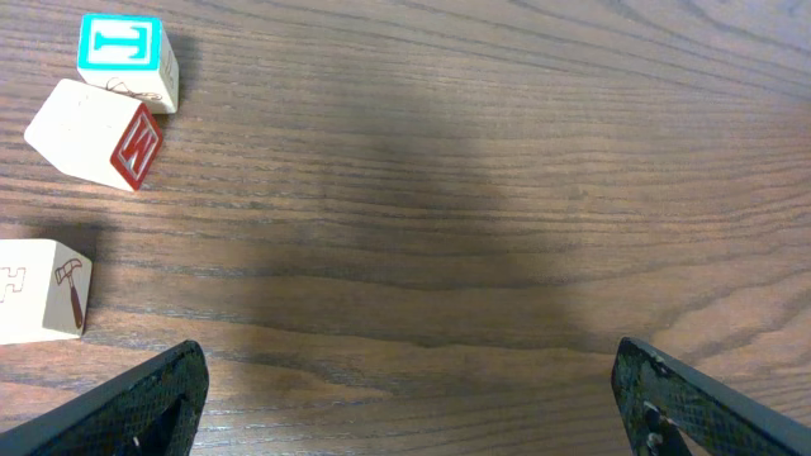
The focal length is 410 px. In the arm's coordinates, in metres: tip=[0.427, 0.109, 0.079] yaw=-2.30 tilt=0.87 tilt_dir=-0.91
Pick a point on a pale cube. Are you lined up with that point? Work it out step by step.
Pale cube: at (46, 271)
Where the gripper would land if lowered vertically: (357, 391)
Error right in the image: about -0.110 m
Error up in the image: about 0.035 m
Image right, in the arm's axes = (cos(yaw), sin(yaw)) = (cos(-2.30), sin(-2.30)) = (-0.666, -0.746)
Image up, in the arm's axes = (-sin(yaw), cos(yaw)) = (0.746, -0.666)
Move = error right * image right + error up * image up = -0.110 * (-0.666, -0.746) + 0.035 * (0.746, -0.666) = (0.099, 0.059) m
New position = tip + move = (0.427, 0.109) + (0.099, 0.059) = (0.526, 0.168) m
Distance to move = sqrt(0.099^2 + 0.059^2) = 0.115 m
Lined up (within 0.02 m)? 0.115 >= 0.02, so no
